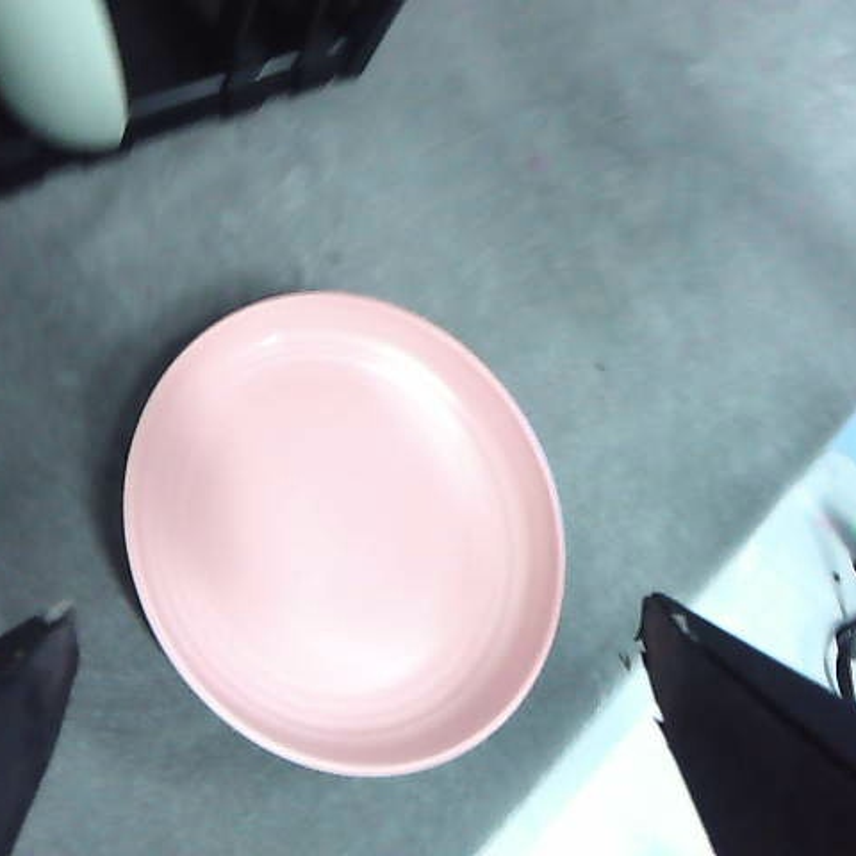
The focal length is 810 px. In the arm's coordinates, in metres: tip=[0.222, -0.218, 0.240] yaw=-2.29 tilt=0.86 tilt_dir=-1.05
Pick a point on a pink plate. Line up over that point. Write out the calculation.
Pink plate: pixel (341, 516)
Spot straight below the gripper: (159, 739)
Error right in the image: about 0.069 m
Error up in the image: about 0.093 m
Image right, in the arm's axes = (cos(yaw), sin(yaw)) = (cos(-2.29), sin(-2.29)) = (-0.659, -0.752)
Image up, in the arm's axes = (-sin(yaw), cos(yaw)) = (0.752, -0.659)
Move = error right * image right + error up * image up = 0.069 * (-0.659, -0.752) + 0.093 * (0.752, -0.659) = (0.024, -0.113) m
New position = tip + move = (0.222, -0.218) + (0.024, -0.113) = (0.246, -0.331) m
Distance to move = sqrt(0.024^2 + (-0.113)^2) = 0.116 m
Lined up to begin with (within 0.02 m)? 0.116 >= 0.02, so no
